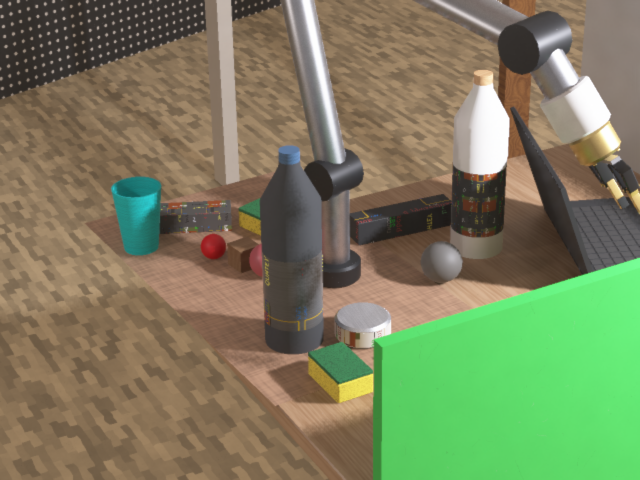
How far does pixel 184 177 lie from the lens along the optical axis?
4471 mm

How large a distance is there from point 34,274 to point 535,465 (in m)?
2.409

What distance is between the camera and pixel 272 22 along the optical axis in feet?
19.091

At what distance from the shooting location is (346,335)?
80.41 inches

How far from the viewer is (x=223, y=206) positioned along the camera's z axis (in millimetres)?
2396

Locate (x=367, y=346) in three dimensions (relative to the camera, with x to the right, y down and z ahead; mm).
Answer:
(70, 158, 2042)

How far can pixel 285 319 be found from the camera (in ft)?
6.599

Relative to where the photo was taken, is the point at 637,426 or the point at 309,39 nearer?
the point at 637,426

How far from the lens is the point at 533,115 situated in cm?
488.2

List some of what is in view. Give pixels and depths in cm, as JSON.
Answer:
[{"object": "cup", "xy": [138, 213], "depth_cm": 227.2}, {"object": "sponge", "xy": [340, 372], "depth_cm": 192.5}]

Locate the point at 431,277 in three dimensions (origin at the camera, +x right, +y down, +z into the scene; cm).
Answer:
(17.8, 6.0, 219.8)

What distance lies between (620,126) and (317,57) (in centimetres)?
76.2

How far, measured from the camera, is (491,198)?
224.1 cm

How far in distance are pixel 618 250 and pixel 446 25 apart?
358.5cm

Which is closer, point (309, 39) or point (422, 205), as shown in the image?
point (309, 39)

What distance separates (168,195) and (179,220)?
1.996 m

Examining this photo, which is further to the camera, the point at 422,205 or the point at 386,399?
the point at 422,205

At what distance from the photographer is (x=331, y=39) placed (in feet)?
18.437
